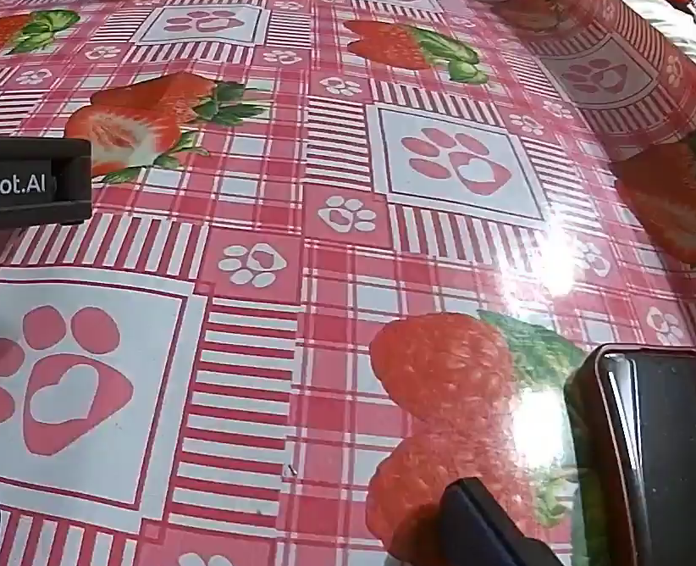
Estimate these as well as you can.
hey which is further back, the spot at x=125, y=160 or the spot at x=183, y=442 the spot at x=125, y=160
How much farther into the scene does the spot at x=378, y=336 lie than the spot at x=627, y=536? 0.037 metres
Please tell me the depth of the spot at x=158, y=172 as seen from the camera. 0.178 metres
